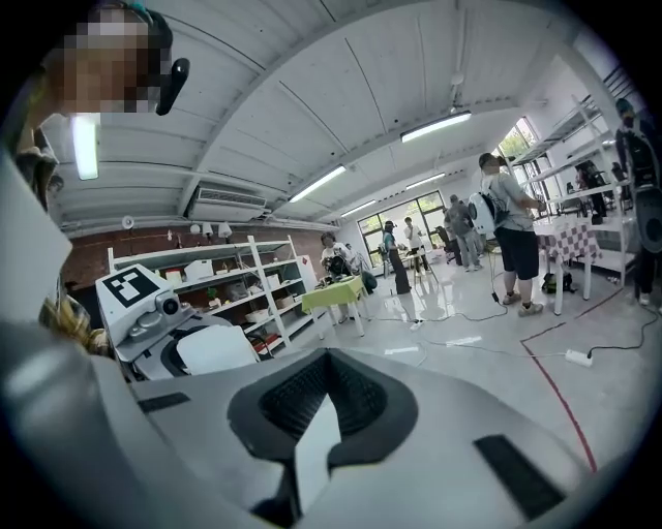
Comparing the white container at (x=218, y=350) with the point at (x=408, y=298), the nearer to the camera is the white container at (x=218, y=350).
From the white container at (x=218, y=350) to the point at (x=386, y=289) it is 4.0 m.
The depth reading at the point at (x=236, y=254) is 2.5 m.
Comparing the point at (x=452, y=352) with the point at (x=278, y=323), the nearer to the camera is the point at (x=452, y=352).
